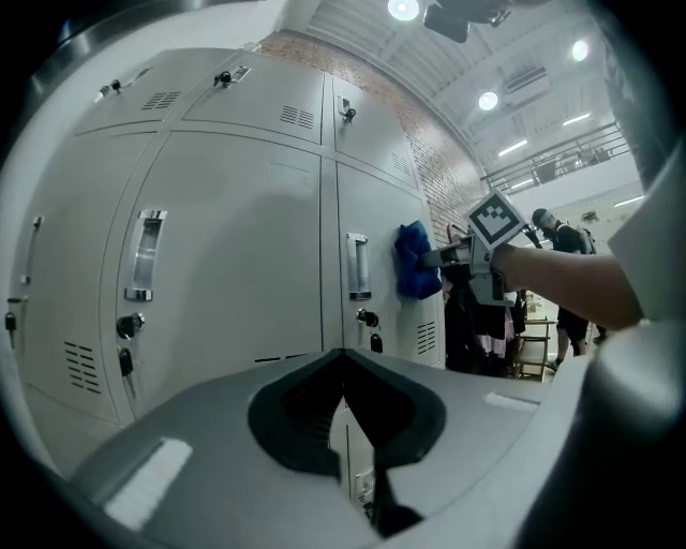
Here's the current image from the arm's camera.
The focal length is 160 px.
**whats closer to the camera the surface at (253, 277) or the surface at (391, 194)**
The surface at (253, 277)

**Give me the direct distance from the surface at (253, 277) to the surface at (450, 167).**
368.2 centimeters

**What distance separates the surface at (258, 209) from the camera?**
18.8 centimeters

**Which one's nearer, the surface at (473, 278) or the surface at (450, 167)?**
The surface at (473, 278)

